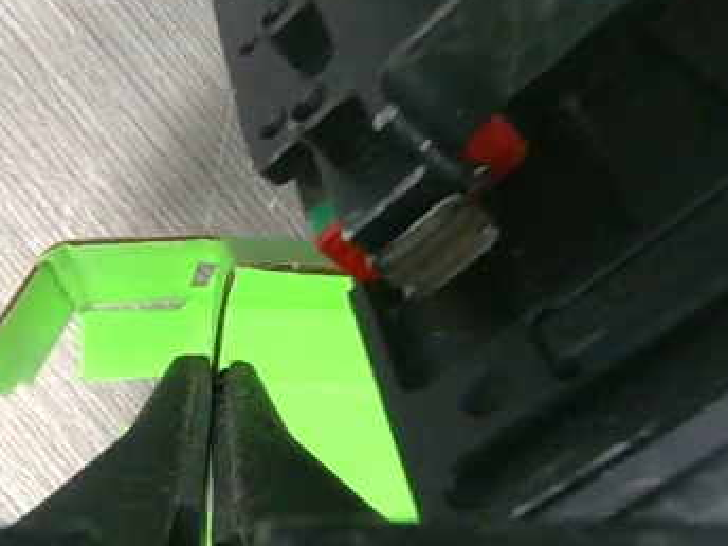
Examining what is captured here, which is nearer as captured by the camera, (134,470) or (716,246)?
(716,246)

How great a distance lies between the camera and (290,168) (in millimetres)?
87

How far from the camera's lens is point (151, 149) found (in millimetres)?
286

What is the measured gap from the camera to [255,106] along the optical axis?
0.10 meters

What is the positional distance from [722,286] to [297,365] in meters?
0.11

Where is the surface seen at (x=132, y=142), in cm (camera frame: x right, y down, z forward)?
(-7.4, -4.2, 28.5)

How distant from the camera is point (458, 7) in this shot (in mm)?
68

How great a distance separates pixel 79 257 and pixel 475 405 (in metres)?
0.10

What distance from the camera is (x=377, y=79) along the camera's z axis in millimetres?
70

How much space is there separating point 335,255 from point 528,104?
2.2 cm

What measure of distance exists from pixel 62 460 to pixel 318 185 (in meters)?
0.24

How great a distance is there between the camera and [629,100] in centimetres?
7.9

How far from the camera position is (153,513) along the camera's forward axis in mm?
82

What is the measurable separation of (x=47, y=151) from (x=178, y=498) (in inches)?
8.66

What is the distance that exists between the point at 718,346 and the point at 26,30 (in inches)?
10.26

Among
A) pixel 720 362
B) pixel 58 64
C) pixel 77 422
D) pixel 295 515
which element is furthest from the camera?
pixel 77 422

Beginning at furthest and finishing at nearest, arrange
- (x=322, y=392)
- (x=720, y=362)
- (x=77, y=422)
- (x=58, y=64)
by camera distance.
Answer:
(x=77, y=422), (x=58, y=64), (x=322, y=392), (x=720, y=362)

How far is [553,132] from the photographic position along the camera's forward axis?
8.3 cm

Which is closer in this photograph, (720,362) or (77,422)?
(720,362)

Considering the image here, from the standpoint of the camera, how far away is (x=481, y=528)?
3.6 centimetres

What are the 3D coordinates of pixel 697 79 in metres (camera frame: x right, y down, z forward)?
(0.025, -0.015, 0.075)

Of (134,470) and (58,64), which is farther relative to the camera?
(58,64)

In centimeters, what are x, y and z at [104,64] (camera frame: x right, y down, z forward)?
(-8.2, -6.6, 27.9)
